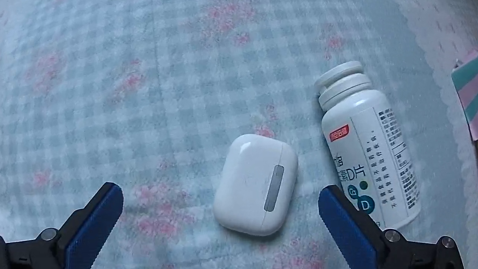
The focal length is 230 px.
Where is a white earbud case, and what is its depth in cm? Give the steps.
Position in the image: (255, 185)
Edge pixels: (243, 233), (269, 137)
Size in pixels = sqrt((269 - 243)^2 + (233 - 137)^2) = 99 px
True size ≈ 6.0 cm
Distance = focal length * true size / size in pixels = 230 * 6.0 / 99 = 13.9 cm
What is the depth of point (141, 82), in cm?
16.2
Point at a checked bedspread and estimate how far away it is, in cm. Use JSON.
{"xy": [146, 58], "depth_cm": 16.8}
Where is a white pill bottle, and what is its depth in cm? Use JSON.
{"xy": [369, 149], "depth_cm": 11.2}
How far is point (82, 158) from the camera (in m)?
0.146
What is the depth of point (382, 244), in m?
0.059
